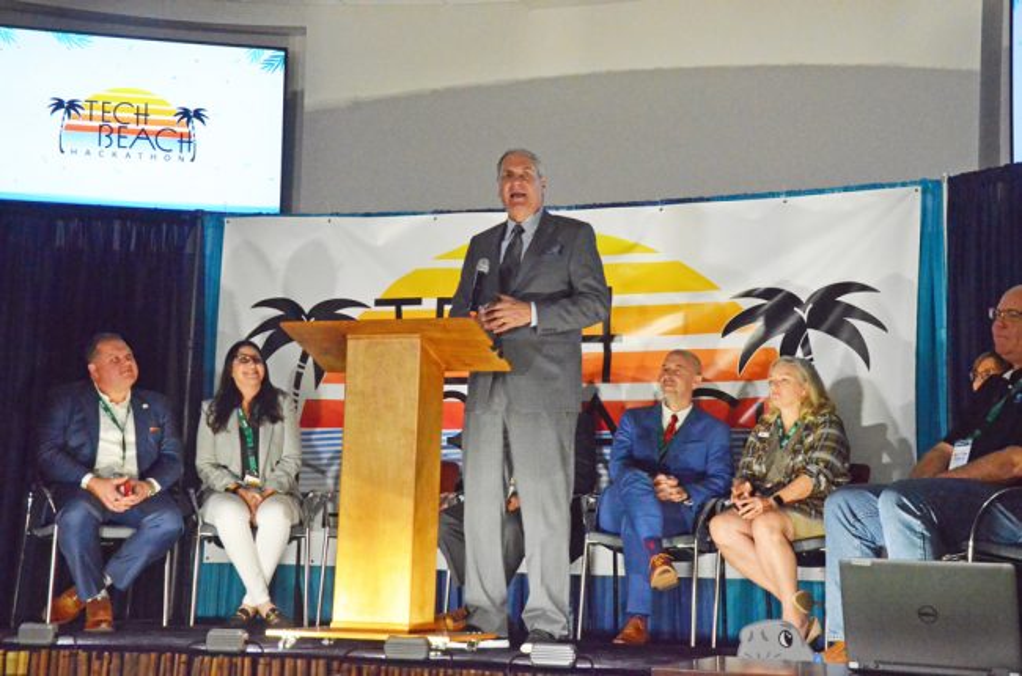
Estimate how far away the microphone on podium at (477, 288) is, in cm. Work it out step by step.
Opposite edges: (484, 257), (475, 312)
Physical size ≈ 18.3 cm
Size in the image = √((484 − 475)² + (312 − 257)²) = 56 px
Focal length ≈ 1320 px
Depth = focal length × physical size ÷ size in the image = 1320 × 18.3 ÷ 56 = 431.4 cm
